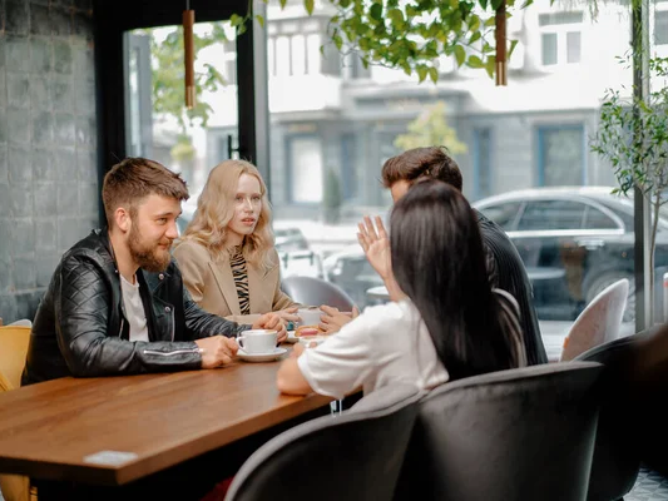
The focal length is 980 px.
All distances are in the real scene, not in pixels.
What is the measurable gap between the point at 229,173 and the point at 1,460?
2.27m

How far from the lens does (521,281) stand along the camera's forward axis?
9.85 feet

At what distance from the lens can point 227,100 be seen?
582cm

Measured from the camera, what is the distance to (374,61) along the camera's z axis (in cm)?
551

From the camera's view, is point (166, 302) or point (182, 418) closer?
point (182, 418)

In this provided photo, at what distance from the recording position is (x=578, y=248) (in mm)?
5397

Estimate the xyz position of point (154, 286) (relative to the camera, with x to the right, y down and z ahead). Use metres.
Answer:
(-0.55, 0.11, 3.01)

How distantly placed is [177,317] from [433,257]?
53.3 inches

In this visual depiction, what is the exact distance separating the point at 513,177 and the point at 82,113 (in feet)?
8.49

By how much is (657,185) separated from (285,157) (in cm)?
221

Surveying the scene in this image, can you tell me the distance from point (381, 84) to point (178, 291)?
117 inches

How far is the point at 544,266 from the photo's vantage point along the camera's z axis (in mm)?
5473

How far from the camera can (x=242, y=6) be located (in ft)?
18.5

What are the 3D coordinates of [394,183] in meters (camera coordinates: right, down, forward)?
(0.21, -0.24, 3.48)

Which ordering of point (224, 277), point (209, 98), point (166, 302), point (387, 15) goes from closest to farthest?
1. point (166, 302)
2. point (224, 277)
3. point (387, 15)
4. point (209, 98)

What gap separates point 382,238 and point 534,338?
50cm

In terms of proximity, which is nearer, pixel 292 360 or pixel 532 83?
pixel 292 360

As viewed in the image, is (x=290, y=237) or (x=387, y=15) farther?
(x=290, y=237)

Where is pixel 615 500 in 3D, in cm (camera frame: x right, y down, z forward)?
(79, 70, 273)

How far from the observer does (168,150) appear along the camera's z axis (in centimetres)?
610

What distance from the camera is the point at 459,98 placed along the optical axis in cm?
579

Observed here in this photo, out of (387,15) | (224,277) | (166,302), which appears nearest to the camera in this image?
(166,302)

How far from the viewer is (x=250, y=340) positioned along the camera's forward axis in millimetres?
2862
